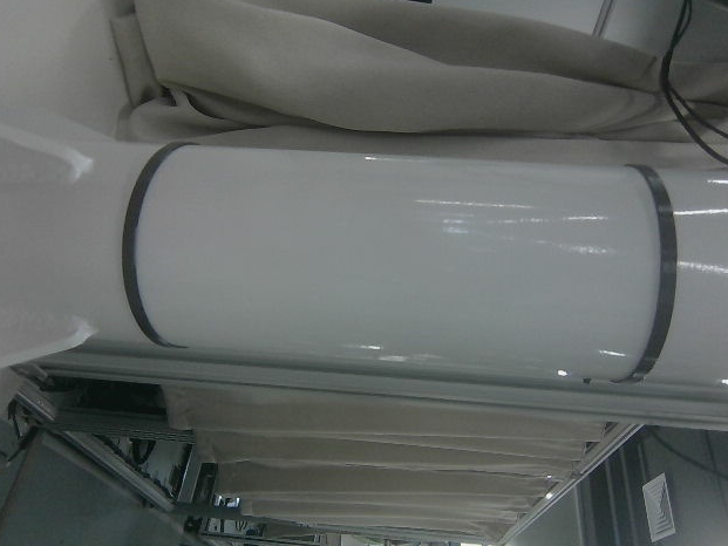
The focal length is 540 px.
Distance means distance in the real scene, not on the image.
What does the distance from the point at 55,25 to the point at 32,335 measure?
1.150 ft

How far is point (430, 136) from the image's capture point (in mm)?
637

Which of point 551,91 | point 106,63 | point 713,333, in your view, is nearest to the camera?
point 713,333

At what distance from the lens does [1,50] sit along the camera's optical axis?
1.408 ft

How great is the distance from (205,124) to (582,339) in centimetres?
51.2

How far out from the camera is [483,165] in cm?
29.5

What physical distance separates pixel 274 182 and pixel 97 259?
0.097 metres

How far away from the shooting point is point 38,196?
10.97 inches

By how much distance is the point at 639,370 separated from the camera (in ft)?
0.910

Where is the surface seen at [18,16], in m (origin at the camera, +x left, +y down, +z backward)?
(0.286, -0.212, -0.444)

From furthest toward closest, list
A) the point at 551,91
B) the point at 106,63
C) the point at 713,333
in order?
the point at 551,91 → the point at 106,63 → the point at 713,333

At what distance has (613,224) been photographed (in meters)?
0.260

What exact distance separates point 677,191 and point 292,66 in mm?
430

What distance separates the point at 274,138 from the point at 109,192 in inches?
14.78

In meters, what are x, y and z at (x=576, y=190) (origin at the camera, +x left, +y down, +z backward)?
(-0.107, -0.042, -0.273)

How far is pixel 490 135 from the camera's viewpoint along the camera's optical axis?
650 mm

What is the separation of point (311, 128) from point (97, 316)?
16.04 inches

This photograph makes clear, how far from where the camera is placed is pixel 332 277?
268 mm

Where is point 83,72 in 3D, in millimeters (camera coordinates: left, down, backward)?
(281, -202, -544)

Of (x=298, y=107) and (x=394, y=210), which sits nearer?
(x=394, y=210)

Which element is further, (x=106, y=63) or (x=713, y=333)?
(x=106, y=63)

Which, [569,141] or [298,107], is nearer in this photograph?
[298,107]

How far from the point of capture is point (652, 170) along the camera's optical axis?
287 mm
